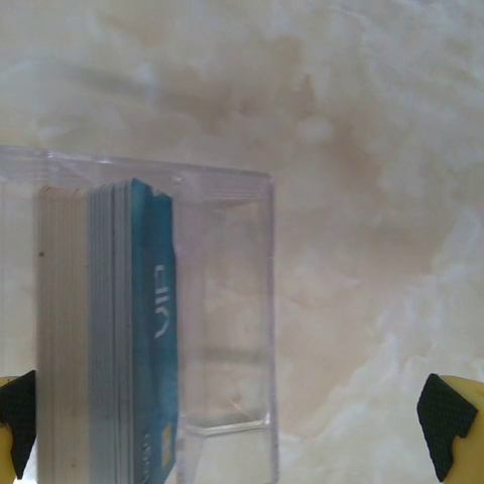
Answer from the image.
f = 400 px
Input: Check whether the stand near [230, 304] sits less than 0.04 m away from the jaw tips.
Output: no
